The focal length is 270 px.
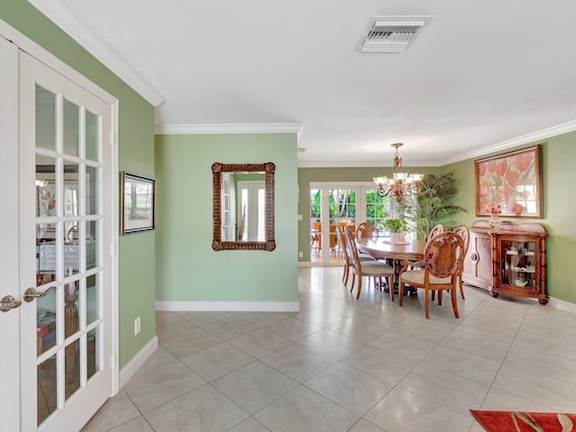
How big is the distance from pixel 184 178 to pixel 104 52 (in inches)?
70.8

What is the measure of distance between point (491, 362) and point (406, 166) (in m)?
4.44

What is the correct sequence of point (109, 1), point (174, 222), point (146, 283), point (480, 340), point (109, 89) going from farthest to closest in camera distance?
point (174, 222), point (480, 340), point (146, 283), point (109, 89), point (109, 1)

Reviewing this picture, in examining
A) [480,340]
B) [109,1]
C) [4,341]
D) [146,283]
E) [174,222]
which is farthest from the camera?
[174,222]

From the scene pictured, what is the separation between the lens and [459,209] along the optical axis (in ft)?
18.2

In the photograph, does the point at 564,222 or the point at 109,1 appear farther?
the point at 564,222

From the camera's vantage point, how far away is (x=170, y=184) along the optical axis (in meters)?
3.39

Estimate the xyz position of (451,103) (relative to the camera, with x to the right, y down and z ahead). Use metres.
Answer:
(1.67, -1.15, 2.81)

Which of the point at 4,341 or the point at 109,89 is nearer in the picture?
the point at 4,341

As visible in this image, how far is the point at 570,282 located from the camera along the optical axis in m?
3.63

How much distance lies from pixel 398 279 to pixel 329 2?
417cm

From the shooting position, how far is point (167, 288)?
342 centimetres

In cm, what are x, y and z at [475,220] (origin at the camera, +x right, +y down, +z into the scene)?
(347, 8, 514)

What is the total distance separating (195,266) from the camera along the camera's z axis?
3.43 m

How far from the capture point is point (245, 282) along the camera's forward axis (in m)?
3.44

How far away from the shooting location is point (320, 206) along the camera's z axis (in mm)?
6141

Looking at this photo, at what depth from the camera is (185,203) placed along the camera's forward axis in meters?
3.42

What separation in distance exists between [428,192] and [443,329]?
3.43 metres

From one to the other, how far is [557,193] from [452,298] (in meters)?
2.12

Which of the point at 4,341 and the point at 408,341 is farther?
the point at 408,341

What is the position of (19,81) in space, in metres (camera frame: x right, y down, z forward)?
(-1.24, -0.62, 1.17)

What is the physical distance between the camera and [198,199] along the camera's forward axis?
3.42 metres

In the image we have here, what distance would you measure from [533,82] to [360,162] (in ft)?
12.1
